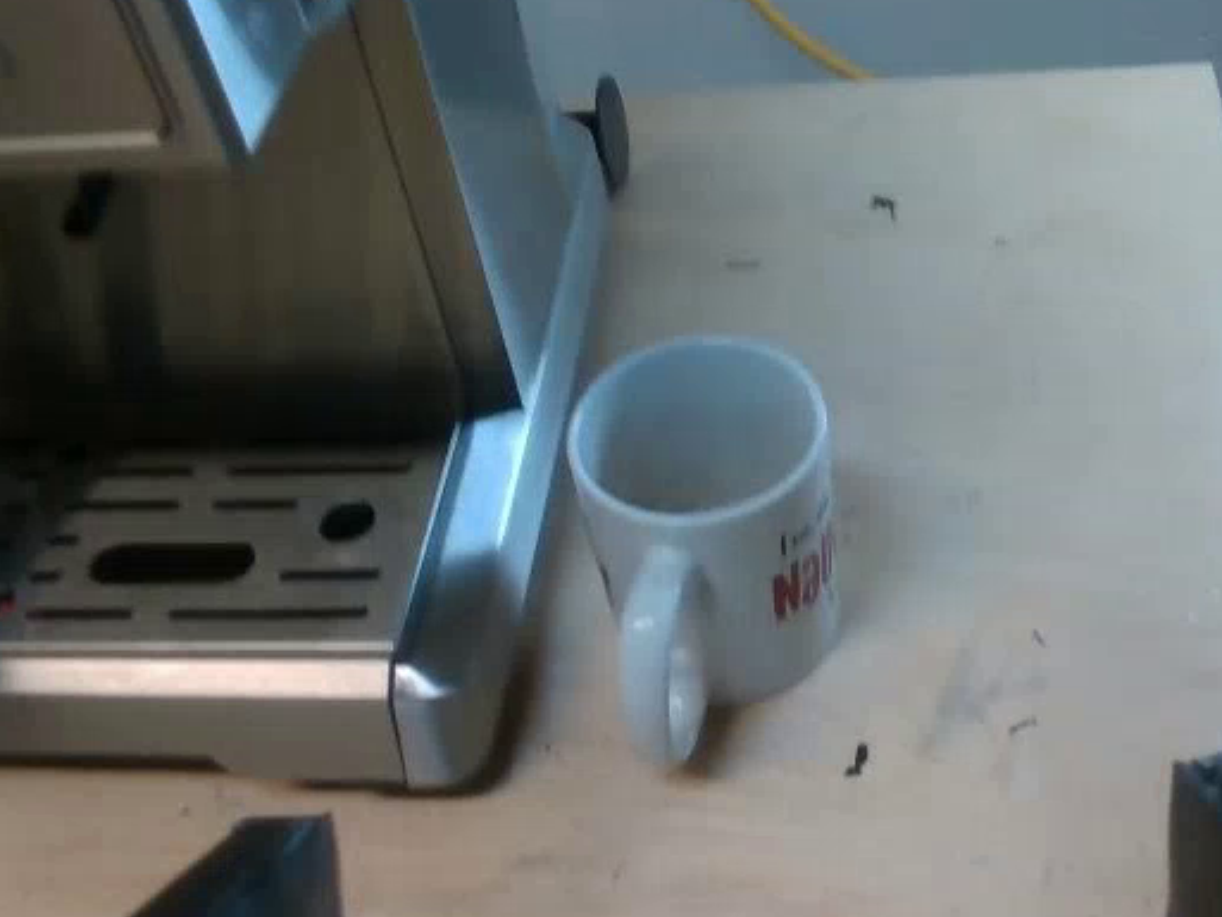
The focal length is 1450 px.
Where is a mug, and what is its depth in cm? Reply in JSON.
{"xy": [711, 534], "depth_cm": 43.4}
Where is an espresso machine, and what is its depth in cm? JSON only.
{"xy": [499, 465], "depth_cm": 51.3}
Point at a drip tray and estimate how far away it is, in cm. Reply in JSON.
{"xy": [203, 560], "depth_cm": 49.4}
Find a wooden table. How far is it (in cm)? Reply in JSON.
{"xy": [1035, 418], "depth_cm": 57.9}
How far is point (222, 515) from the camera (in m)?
0.503
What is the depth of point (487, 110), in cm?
49.8
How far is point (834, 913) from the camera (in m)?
0.449
